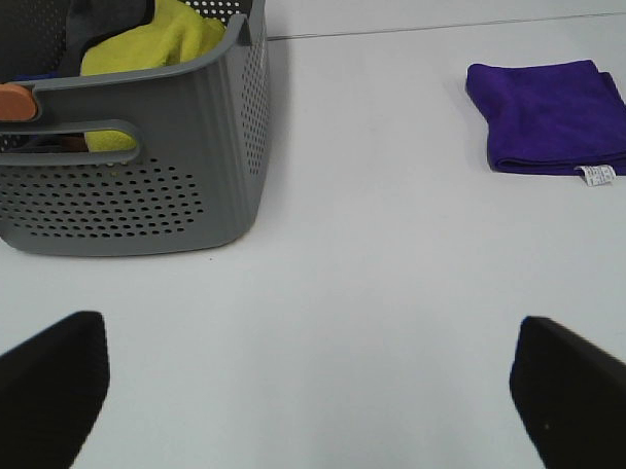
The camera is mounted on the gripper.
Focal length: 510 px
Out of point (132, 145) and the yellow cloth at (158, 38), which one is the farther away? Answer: the yellow cloth at (158, 38)
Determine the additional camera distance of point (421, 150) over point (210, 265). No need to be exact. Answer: 6 centimeters
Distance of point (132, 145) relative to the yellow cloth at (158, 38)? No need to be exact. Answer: 14 centimeters
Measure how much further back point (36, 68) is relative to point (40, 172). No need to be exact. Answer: 15 centimeters
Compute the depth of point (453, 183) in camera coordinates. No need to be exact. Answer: 44 centimeters
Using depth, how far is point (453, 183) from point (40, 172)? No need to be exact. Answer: 32 centimeters
